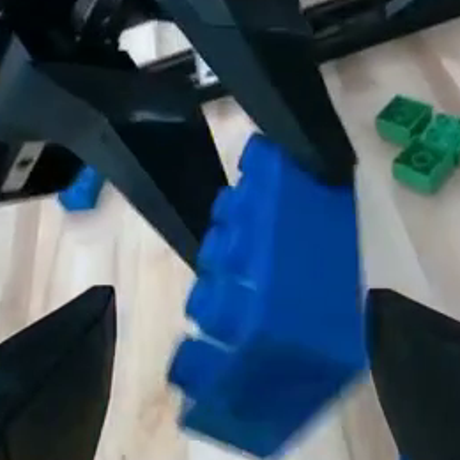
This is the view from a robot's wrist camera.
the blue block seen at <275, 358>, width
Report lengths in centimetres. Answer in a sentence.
To fit around the blue block seen at <275, 358>, the fingers should spread 3.0 centimetres.

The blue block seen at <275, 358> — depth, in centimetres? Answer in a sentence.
In camera coordinates, the blue block seen at <275, 358> has a depth of 8.8 centimetres.

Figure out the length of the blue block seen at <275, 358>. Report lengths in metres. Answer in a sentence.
The overall length of the blue block seen at <275, 358> works out to 0.052 metres.

